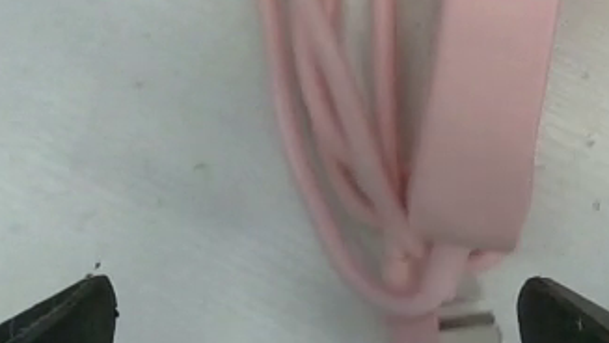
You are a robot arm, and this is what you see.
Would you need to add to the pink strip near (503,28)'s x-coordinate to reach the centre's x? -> no
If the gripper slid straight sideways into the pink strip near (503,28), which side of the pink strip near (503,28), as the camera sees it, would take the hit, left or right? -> left
